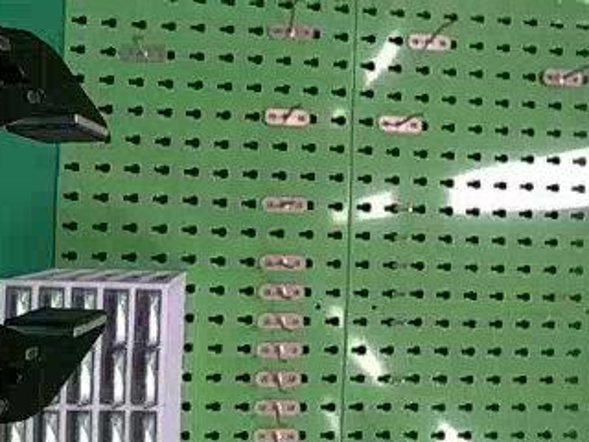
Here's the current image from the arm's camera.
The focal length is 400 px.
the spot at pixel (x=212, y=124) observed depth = 67.0 cm.
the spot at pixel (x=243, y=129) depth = 67.6 cm.
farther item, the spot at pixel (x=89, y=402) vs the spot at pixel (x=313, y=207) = The spot at pixel (x=313, y=207).
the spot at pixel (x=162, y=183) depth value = 65.8 cm.
